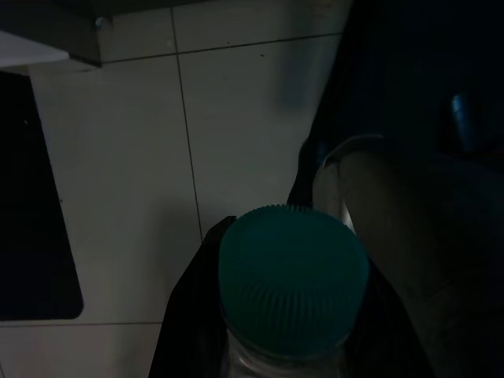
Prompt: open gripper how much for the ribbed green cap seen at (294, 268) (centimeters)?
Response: around 3.0 cm

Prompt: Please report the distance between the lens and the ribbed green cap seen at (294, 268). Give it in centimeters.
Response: around 6.4 cm

